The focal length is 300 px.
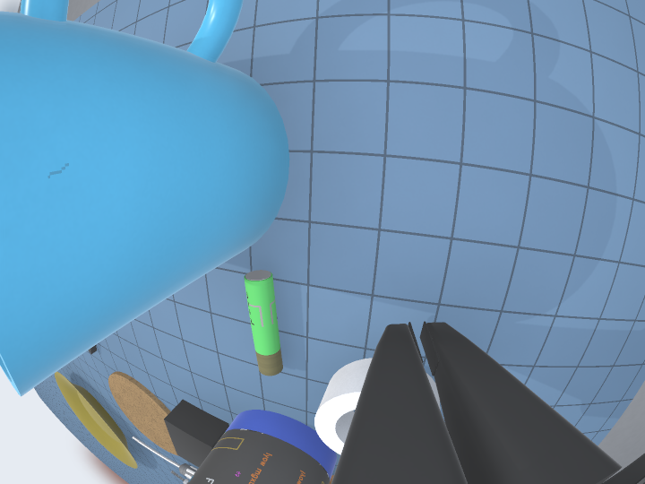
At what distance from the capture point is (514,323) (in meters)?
0.087

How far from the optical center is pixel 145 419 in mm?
189

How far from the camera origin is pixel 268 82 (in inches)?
3.48

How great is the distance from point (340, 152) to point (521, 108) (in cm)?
5.9

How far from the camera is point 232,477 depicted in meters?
0.094

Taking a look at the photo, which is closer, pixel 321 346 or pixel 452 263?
pixel 452 263

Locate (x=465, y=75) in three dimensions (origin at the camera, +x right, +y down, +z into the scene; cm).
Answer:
(4.2, -4.9, 7.1)

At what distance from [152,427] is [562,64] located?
1.103ft

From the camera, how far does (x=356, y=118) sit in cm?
8.4

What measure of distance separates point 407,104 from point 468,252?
49 mm

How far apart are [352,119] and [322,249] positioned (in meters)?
0.044

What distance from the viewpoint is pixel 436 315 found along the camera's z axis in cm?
9.5

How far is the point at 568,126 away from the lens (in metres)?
0.064

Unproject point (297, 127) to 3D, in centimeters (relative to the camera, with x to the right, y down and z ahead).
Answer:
(-0.8, -3.7, 9.0)

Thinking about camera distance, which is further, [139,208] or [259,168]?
[259,168]

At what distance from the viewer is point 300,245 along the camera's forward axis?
102 millimetres

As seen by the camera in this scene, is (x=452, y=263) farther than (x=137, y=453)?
No
